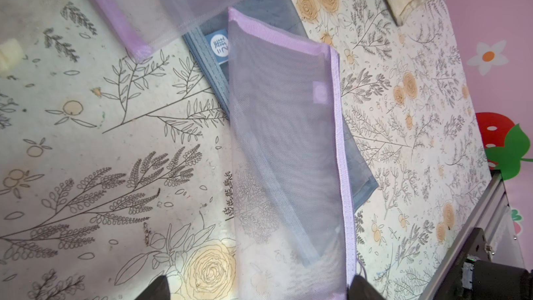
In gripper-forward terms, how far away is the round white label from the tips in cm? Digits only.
12.8
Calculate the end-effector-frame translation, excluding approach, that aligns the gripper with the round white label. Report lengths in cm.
left: 3.4, then up: 8.7
